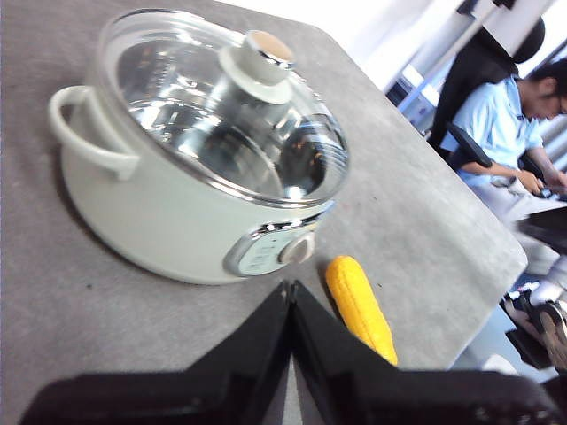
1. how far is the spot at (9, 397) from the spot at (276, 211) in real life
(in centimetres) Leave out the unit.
21.7
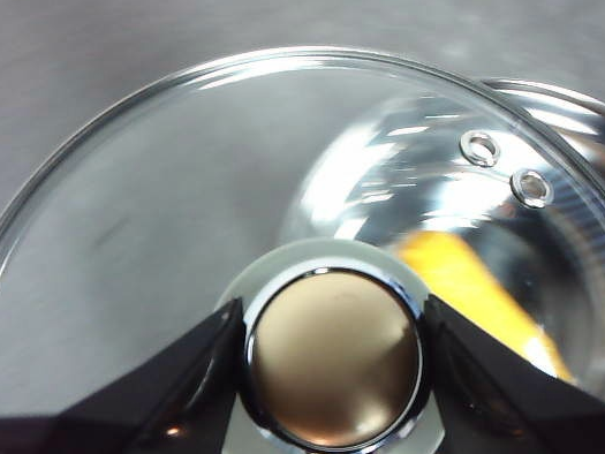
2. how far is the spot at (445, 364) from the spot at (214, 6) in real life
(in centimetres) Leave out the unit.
45.5
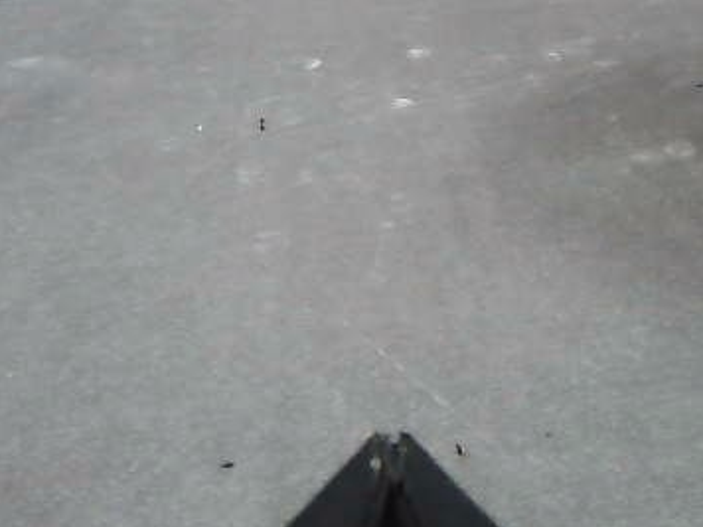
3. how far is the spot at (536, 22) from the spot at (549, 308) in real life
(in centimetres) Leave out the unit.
30.3
